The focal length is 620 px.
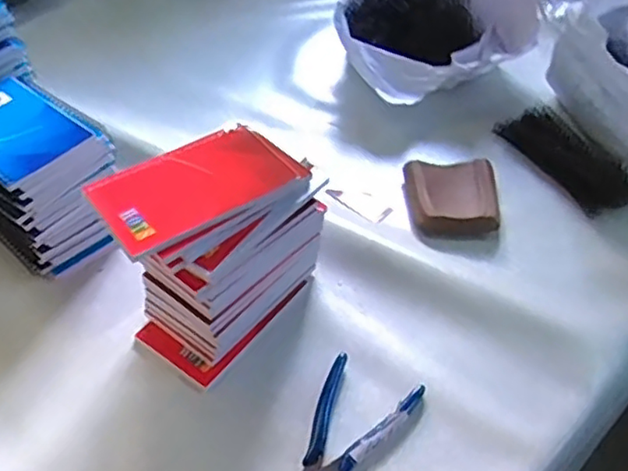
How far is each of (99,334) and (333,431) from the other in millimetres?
211

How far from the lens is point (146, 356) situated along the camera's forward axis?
0.495 meters

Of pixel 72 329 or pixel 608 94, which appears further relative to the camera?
pixel 608 94

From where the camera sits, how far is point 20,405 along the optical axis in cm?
47.3

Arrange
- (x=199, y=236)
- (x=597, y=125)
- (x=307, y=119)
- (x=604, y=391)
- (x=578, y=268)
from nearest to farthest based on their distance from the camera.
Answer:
(x=199, y=236) < (x=604, y=391) < (x=578, y=268) < (x=597, y=125) < (x=307, y=119)

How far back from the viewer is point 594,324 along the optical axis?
1.702 ft

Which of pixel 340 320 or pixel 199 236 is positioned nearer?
pixel 199 236

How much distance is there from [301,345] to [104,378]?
157mm

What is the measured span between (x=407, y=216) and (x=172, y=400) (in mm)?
279

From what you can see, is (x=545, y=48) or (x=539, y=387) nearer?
(x=539, y=387)

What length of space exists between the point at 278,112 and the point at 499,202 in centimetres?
28.4

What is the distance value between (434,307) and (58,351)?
31.3 centimetres

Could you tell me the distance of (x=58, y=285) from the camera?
550mm

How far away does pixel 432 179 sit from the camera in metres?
0.623

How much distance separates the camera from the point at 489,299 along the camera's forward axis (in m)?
0.530

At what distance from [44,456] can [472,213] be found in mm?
412

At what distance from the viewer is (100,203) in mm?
417

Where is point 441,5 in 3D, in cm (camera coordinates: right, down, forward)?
(16.0, -28.9, 77.8)

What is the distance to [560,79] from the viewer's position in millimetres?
691

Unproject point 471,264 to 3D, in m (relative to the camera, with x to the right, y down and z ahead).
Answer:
(0.142, 0.026, 0.559)

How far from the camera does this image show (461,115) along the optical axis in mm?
729

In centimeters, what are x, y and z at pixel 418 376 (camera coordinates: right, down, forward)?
(8.1, 11.0, 48.4)

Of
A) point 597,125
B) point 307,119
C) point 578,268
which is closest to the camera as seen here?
point 578,268
